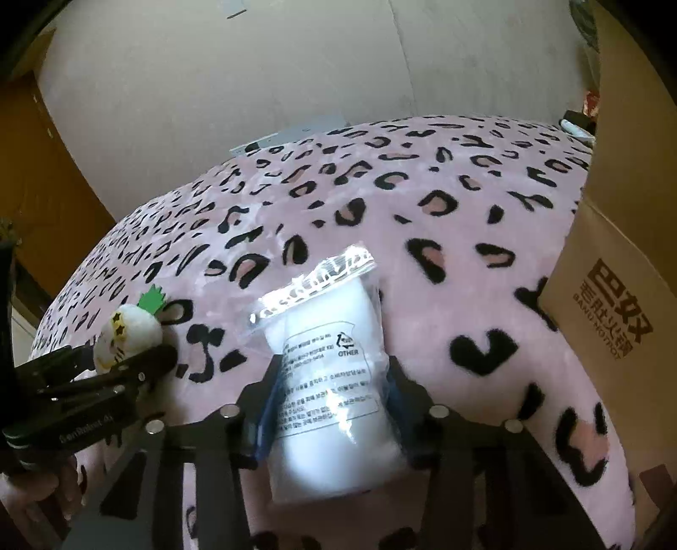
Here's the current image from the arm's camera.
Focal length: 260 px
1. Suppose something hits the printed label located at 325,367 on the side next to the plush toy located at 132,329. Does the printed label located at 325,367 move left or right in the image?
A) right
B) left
A
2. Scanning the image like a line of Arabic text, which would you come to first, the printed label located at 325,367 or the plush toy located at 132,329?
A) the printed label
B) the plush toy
A
